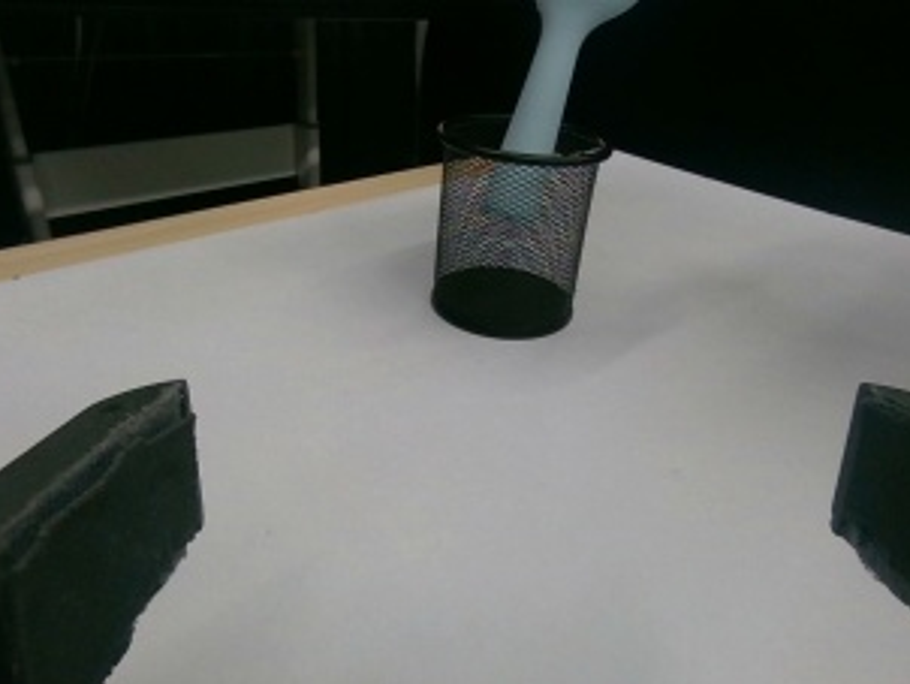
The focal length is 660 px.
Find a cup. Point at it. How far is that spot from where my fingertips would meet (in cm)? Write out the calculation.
Where the fingertips would meet: at (513, 405), depth ≈ 11.4 cm
Cup: at (513, 194), depth ≈ 31.4 cm
Ahead = object depth - fingertip depth = 31.4 - 11.4 = 20.0 cm
Right of the fingertips ≈ 1.7 cm
Down from the fingertips ≈ -8.8 cm
Straight-line distance = √(ahead² + right² + down²) = √(20.0² + 1.7² + (-8.8)²) = 21.9 cm
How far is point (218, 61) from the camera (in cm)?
169.9
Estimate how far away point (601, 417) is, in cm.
30.5
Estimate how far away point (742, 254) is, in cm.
50.5
